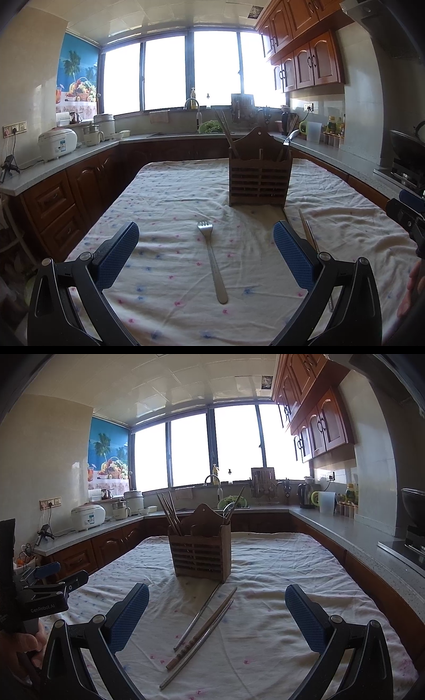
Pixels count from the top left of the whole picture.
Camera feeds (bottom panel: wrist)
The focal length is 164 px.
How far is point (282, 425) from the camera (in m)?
1.539
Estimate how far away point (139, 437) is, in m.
2.126
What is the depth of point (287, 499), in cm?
162.2
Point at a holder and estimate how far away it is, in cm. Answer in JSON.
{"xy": [201, 550], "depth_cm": 38.6}
